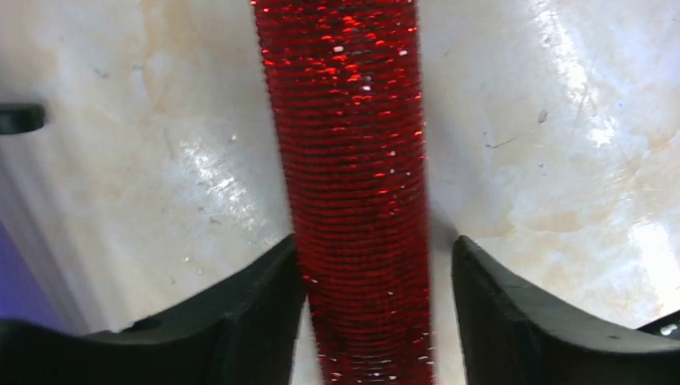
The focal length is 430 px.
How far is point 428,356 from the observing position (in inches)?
4.99

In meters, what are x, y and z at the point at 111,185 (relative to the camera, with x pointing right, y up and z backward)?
(-0.078, 0.002, -0.153)

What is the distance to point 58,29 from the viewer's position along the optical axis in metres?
0.14

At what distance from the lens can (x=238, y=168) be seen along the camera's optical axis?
147 millimetres

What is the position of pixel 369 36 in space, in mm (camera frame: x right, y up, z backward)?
(7, 34, -94)

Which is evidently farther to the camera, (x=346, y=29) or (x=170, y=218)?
(x=170, y=218)

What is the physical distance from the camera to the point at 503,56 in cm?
12.6

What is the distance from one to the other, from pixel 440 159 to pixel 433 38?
0.124ft

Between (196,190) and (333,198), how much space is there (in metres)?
0.06

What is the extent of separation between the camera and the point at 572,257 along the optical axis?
0.15 meters

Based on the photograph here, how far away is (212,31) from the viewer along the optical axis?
5.20 inches

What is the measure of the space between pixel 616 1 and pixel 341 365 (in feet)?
0.43

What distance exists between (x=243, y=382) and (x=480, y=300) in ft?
0.19

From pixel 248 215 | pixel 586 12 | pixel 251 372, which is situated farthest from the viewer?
pixel 248 215

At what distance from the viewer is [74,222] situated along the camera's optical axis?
160 mm

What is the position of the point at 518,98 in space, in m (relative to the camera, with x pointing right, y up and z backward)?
(0.056, 0.029, -0.130)

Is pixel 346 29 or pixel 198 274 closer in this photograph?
pixel 346 29

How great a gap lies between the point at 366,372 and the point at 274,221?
59 millimetres

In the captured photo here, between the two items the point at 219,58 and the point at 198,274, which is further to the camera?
the point at 198,274

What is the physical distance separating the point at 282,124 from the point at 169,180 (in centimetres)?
6.2

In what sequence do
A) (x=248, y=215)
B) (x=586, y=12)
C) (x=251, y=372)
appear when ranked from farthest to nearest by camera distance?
(x=248, y=215)
(x=586, y=12)
(x=251, y=372)

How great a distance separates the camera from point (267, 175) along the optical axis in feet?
0.48

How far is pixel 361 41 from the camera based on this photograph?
0.310 ft
